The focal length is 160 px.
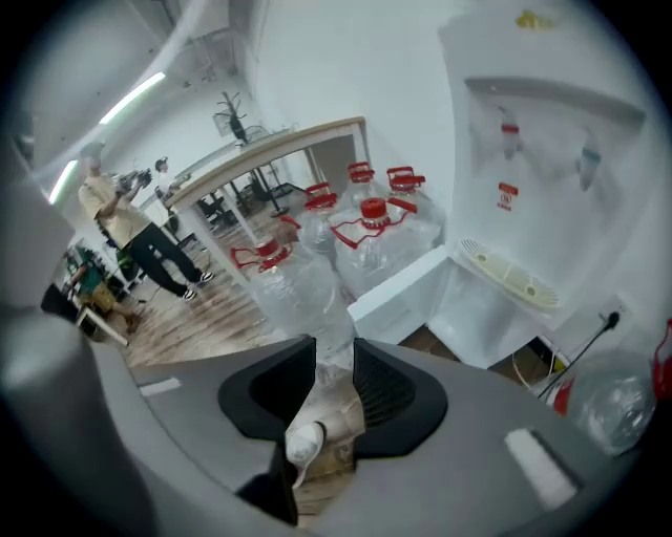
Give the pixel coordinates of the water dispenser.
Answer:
[545,157]

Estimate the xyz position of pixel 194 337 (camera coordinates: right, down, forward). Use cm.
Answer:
(-103.2, 53.9, 87.1)

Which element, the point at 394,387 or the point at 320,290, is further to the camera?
the point at 320,290

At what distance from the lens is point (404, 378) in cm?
6.0

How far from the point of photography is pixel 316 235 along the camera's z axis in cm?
55.3

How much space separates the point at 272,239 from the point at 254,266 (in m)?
0.092

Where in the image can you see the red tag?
(507, 195)

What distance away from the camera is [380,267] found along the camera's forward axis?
0.372 m

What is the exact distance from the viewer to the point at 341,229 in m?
0.396

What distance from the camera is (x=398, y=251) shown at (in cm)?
36.3

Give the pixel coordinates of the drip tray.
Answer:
(513, 276)

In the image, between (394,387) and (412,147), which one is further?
(412,147)

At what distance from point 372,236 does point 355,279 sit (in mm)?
126

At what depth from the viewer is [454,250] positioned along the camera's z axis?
0.990 ft

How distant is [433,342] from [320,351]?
431 mm

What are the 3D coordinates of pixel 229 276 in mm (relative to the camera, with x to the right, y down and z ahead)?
(-944, 111, 1255)

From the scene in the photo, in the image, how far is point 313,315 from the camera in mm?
406

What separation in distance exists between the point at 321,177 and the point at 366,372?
1.521m

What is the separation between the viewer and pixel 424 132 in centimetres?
41.7

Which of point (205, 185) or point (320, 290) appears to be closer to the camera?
point (320, 290)
